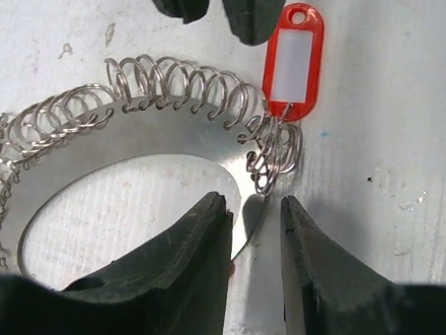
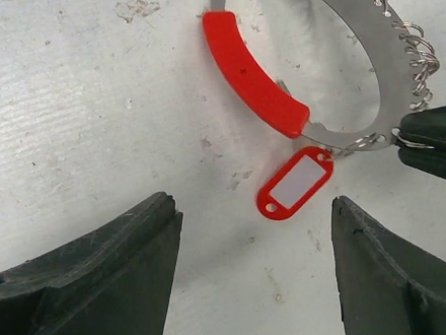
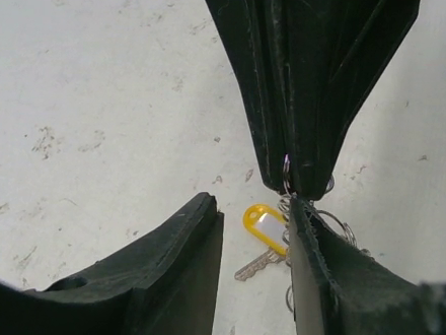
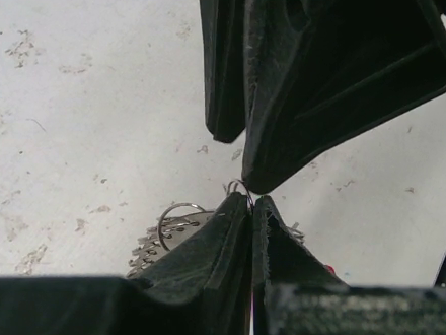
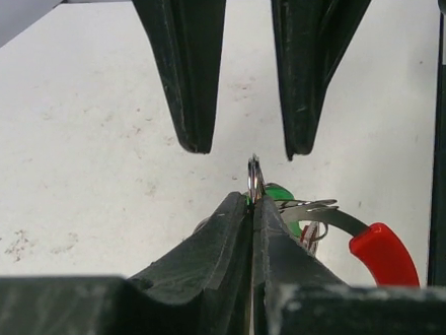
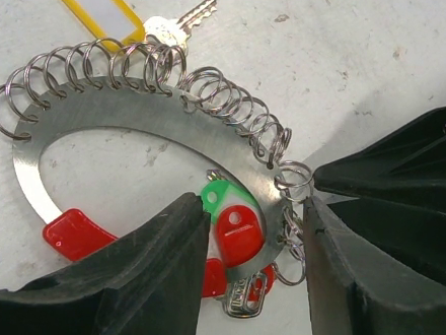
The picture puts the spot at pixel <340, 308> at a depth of 68 mm.
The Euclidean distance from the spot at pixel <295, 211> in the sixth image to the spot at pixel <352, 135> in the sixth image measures 69 mm.
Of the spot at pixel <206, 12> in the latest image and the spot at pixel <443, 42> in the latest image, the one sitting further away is the spot at pixel <443, 42> in the latest image.
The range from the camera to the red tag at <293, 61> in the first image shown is 174 mm.
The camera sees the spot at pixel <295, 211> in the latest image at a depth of 235 mm.
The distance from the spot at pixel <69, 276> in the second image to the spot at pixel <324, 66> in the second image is 209 mm.
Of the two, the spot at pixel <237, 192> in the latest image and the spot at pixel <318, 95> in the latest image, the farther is the spot at pixel <318, 95> in the latest image.
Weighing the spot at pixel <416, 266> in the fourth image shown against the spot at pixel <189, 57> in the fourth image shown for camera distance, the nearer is the spot at pixel <416, 266> in the fourth image shown.
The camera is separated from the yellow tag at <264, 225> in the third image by 298 mm.
